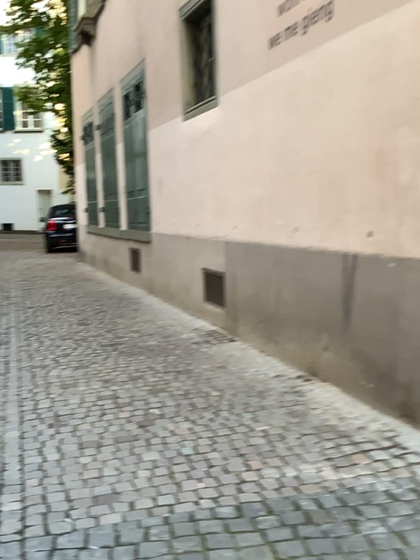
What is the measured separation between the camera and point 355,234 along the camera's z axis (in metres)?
4.09

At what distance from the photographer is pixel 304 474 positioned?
10.1 ft

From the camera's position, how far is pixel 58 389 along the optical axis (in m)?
4.57

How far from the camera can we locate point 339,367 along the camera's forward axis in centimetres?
428

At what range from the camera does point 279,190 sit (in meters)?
4.98

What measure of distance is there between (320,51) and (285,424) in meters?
2.36

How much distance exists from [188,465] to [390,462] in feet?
3.15

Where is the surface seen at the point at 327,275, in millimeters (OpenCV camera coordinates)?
(769, -25, 4432)

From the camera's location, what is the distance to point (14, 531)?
261cm

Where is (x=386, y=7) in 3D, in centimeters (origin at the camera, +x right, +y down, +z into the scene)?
(95, -146, 368)

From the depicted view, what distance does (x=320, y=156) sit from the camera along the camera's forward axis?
442 cm

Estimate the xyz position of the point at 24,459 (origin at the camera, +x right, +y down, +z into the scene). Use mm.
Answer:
(-948, 912, 3360)

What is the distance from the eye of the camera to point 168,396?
437 centimetres

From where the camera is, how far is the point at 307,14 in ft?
14.8
